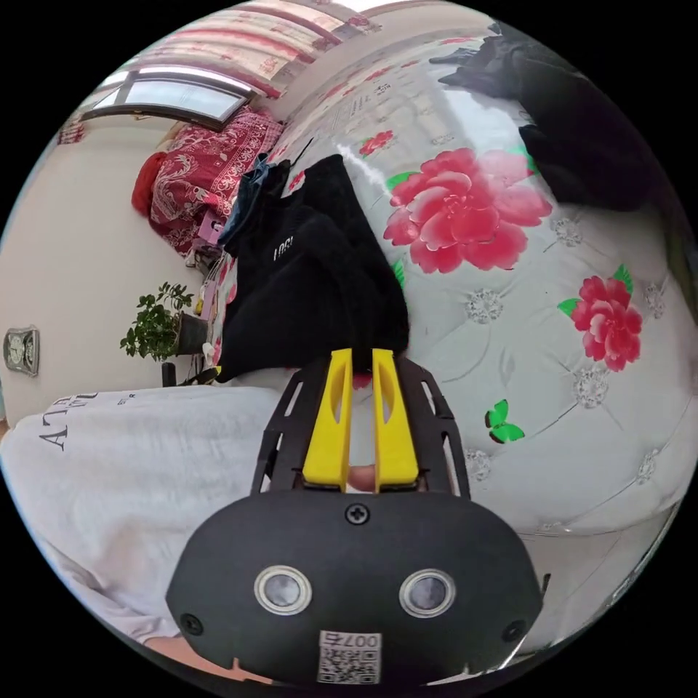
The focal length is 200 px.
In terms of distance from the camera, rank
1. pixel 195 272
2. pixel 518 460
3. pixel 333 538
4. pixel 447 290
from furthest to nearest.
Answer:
pixel 195 272, pixel 447 290, pixel 518 460, pixel 333 538

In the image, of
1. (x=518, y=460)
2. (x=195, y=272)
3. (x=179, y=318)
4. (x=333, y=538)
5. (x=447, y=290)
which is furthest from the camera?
(x=195, y=272)

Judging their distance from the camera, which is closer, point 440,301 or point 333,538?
point 333,538

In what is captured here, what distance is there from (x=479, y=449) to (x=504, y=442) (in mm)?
25

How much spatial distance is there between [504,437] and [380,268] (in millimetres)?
223

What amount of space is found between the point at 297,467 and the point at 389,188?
14.77 inches

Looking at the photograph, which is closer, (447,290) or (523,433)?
(523,433)

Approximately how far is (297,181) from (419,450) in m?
0.789

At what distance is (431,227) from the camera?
0.212 m

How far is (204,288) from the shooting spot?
44.01 inches

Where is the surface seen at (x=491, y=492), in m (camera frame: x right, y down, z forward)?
(0.135, 0.129, 0.138)

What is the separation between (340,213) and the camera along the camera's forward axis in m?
0.290

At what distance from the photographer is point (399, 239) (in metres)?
0.243

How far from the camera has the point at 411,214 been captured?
231 millimetres

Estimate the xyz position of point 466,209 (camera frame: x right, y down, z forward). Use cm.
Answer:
(13.9, -17.4, 18.1)

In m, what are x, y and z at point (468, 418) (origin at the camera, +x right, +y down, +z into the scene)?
(0.113, 0.059, 0.169)

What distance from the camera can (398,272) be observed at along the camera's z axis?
0.793 ft

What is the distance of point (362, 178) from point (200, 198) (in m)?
1.179

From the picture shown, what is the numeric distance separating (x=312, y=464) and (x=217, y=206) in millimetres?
1488

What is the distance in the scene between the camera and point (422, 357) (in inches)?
8.36

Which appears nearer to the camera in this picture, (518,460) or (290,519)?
(290,519)

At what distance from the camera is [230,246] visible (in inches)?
28.55

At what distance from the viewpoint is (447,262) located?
19.9cm
